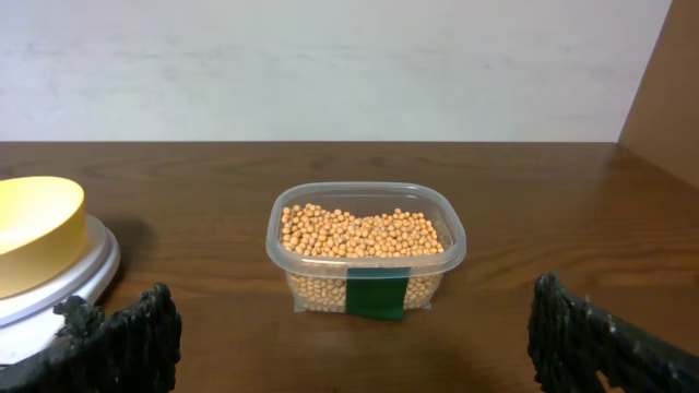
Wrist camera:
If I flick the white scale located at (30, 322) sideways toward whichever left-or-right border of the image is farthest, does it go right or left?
right
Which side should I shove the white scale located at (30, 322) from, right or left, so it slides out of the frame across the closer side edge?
right
